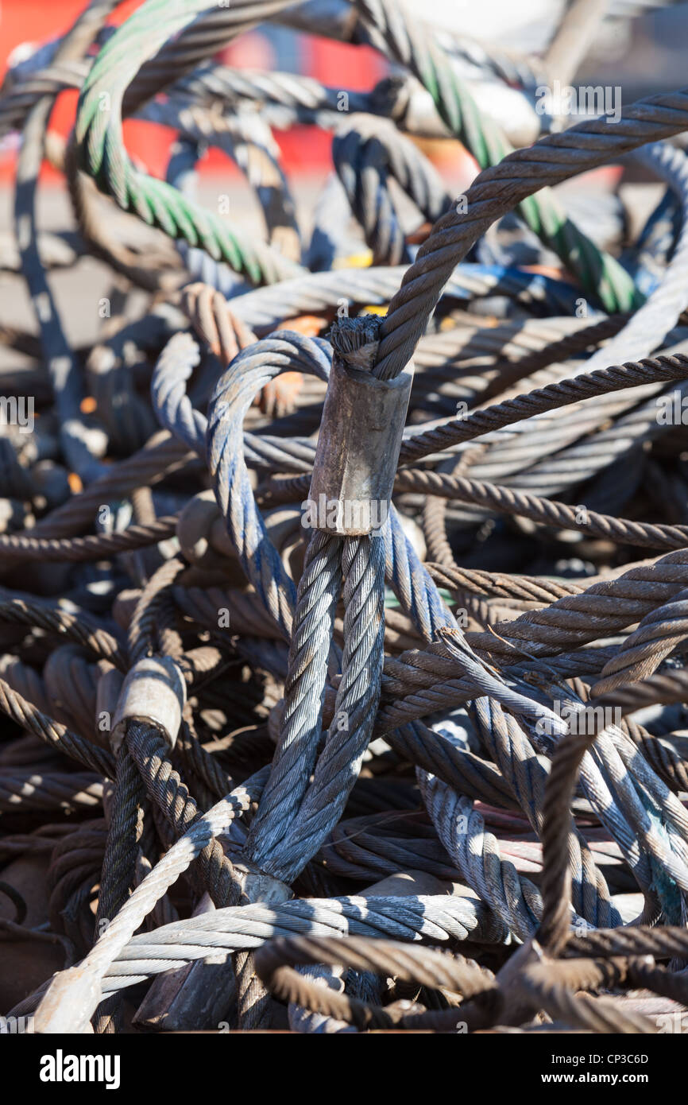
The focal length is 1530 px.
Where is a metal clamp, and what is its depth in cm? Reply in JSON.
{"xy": [357, 438], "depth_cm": 96.6}
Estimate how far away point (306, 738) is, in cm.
103.6
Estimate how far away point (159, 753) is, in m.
1.089
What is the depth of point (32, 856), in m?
1.285
